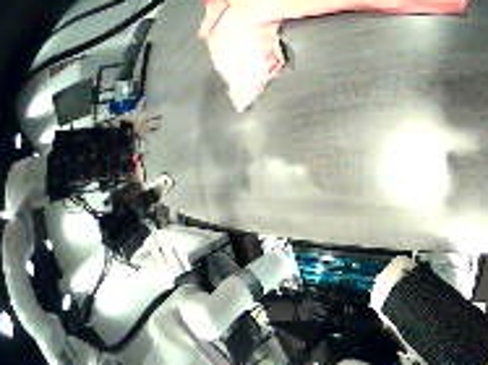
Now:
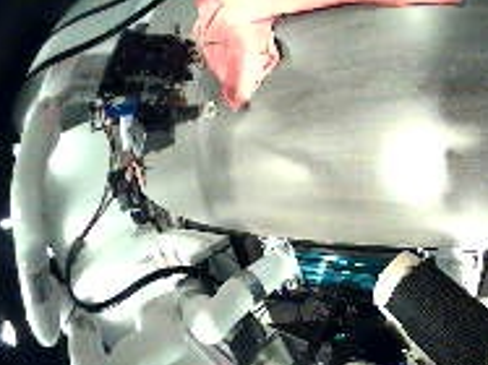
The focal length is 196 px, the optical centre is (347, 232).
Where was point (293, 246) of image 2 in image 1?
[292, 246]
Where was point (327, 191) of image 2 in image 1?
[327, 192]
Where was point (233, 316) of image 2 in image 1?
[230, 314]
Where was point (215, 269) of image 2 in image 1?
[213, 267]
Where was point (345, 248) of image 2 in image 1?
[343, 250]
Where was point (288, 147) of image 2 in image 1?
[289, 148]
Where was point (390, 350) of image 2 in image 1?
[385, 352]
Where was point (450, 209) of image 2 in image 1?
[447, 213]
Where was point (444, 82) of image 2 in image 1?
[445, 89]
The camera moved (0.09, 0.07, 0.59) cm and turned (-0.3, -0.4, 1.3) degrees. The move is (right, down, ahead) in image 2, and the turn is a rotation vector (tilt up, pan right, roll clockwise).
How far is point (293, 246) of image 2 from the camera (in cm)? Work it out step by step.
Same point in image 1: (292, 246)
Lens distortion: small
Without the rotation = (292, 246) rotated by (0.3, 0.4, -1.3) degrees = (294, 246)
Shift in x = 294 - 293 = 1 px, too small to triangulate
Depth ≈ 53.4 cm
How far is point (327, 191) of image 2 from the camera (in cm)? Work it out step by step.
Same point in image 1: (327, 192)
Lens distortion: small
Without the rotation = (327, 192) rotated by (0.3, 0.4, -1.3) degrees = (327, 191)
Shift in x = 327 - 327 = 0 px, too small to triangulate
Depth ≈ 32.1 cm
